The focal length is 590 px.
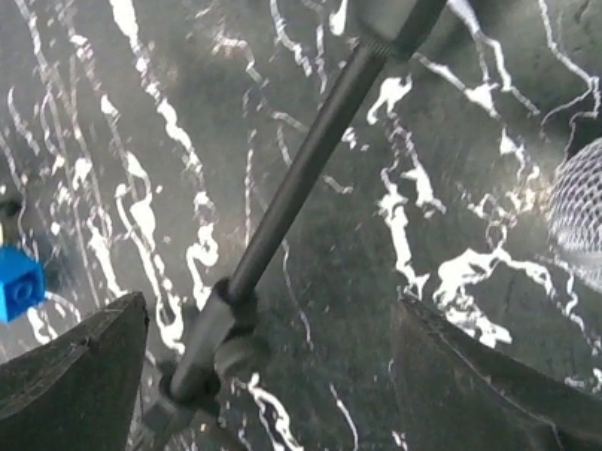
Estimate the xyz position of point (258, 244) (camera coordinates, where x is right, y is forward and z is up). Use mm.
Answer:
(-15, 210, -7)

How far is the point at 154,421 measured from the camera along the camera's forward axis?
273 millimetres

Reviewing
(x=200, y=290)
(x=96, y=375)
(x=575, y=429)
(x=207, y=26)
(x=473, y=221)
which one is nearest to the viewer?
(x=575, y=429)

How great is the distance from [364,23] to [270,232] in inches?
3.15

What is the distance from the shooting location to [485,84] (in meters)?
0.21

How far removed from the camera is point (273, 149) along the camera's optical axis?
26.6cm

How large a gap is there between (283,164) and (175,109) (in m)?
0.06

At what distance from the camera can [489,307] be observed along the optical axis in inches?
9.68

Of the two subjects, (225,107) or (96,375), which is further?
(225,107)

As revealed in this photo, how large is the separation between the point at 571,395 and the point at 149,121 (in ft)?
0.82

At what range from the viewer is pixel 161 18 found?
10.52 inches

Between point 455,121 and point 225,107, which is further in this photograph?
point 225,107

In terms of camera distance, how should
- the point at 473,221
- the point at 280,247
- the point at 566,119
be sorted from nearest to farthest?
1. the point at 566,119
2. the point at 473,221
3. the point at 280,247

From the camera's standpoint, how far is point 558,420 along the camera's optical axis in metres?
0.07

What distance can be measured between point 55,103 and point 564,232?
0.27 m

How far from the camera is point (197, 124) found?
28.0cm

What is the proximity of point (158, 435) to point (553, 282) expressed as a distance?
190 millimetres

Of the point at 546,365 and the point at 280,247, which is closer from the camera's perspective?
the point at 546,365

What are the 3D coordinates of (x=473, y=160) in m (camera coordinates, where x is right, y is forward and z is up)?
(0.065, 0.226, 0.025)

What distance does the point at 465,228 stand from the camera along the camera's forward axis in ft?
0.78

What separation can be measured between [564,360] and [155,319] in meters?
0.22

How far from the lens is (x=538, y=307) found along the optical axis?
236 millimetres

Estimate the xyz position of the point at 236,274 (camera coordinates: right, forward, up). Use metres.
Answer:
(-0.025, 0.221, -0.019)
